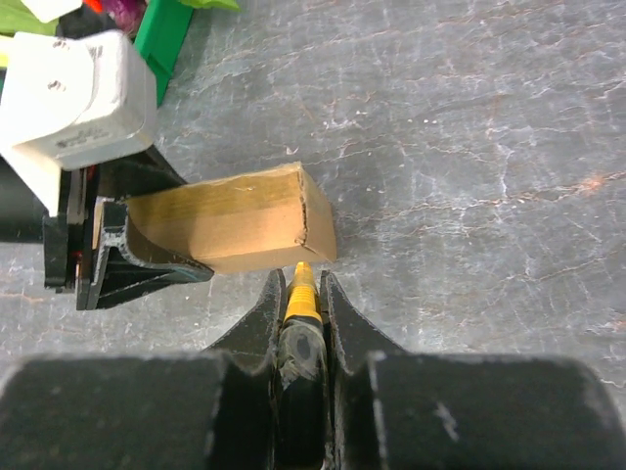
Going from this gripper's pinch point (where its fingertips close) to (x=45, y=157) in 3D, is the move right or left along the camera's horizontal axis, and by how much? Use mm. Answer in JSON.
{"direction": "left", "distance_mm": 97}

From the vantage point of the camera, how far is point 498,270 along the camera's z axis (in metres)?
0.289

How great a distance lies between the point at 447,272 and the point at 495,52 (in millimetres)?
197

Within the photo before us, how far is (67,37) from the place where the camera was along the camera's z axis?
147 millimetres

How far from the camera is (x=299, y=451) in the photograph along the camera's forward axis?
3.11 inches

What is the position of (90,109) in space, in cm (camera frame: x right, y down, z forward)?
(-7.5, -4.3, 12.8)

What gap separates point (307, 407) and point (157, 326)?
1.018 ft

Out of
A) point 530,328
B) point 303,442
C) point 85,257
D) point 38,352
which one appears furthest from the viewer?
point 38,352

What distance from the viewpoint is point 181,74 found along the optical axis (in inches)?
16.22

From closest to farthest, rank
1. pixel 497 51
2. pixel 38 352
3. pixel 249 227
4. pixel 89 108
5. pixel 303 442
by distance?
pixel 303 442, pixel 89 108, pixel 249 227, pixel 497 51, pixel 38 352

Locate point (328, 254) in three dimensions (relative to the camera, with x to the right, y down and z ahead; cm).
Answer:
(1.3, 1.4, 28.9)

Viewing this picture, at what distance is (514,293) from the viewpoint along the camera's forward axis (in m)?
0.283

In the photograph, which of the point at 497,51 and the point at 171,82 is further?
the point at 171,82

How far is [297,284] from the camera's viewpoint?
0.430 feet

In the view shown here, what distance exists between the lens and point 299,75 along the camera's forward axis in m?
0.373

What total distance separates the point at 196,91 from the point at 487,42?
0.935 ft

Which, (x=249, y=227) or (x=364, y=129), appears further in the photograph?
(x=364, y=129)

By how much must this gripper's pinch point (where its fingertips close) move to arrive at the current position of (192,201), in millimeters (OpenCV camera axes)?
(-79, -42, 112)

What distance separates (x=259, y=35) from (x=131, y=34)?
0.134 metres

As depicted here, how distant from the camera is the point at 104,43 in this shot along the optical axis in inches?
5.45

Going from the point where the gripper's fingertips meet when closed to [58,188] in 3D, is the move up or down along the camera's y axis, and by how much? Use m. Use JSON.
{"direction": "up", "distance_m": 0.038}

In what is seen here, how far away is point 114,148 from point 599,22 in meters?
0.380

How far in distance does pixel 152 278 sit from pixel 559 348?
0.283 metres

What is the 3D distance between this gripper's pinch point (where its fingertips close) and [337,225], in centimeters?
18.4

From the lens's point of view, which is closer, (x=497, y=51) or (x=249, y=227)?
(x=249, y=227)

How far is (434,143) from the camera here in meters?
0.324

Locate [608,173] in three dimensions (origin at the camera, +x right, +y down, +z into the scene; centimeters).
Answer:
(22.4, -4.6, 28.4)
